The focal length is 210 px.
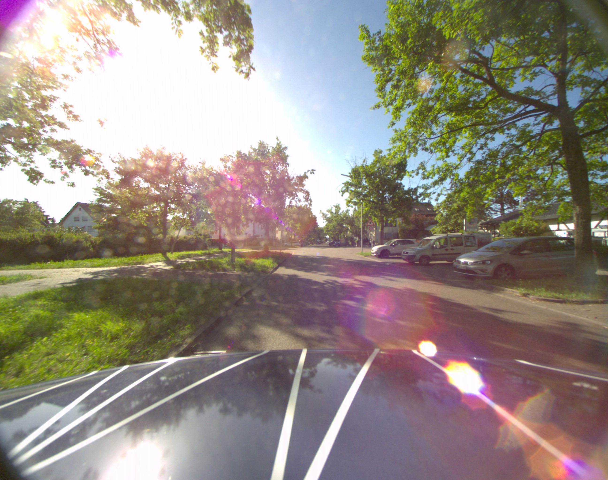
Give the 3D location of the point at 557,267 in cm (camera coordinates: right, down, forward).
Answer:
(858, 85, 727)

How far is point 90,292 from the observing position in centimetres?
591

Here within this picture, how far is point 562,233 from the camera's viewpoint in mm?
15720

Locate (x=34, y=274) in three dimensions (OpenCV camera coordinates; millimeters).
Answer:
(-12926, 1515, 10204)

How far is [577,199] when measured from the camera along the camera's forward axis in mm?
6041

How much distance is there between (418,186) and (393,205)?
259 cm

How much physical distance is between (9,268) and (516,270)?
82.7 feet

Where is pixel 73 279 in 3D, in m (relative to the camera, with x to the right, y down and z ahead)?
(-9.15, 1.45, 8.44)

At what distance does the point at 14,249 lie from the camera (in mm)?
14527

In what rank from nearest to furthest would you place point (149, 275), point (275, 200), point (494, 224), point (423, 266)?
point (149, 275), point (423, 266), point (275, 200), point (494, 224)

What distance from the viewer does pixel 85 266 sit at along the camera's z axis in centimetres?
1274

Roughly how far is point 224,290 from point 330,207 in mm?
52881

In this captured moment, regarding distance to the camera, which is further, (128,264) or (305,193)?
(305,193)

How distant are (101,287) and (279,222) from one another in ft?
57.4

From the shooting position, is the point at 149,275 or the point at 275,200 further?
the point at 275,200

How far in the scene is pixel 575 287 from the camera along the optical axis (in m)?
6.12

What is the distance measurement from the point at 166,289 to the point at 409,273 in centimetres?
1037

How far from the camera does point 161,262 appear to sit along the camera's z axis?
559 inches

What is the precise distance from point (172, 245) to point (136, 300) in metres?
26.3

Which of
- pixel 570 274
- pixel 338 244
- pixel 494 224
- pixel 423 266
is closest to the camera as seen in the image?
pixel 570 274

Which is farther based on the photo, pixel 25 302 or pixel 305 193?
pixel 305 193

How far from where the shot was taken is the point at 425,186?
10553mm

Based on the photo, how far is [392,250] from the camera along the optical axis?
17.8 m
